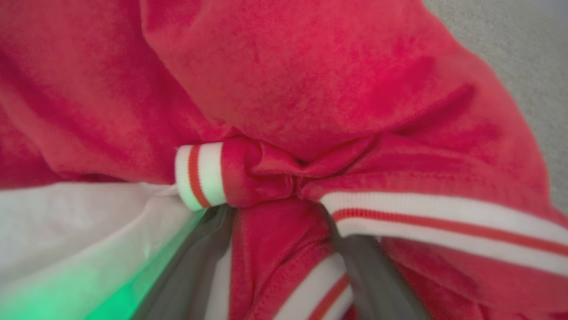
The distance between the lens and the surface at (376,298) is 2.4 in.
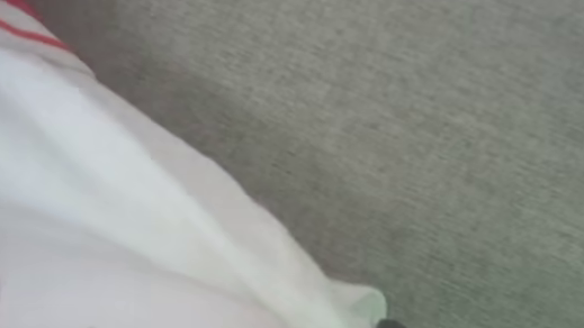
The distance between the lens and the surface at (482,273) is 5.1 in.
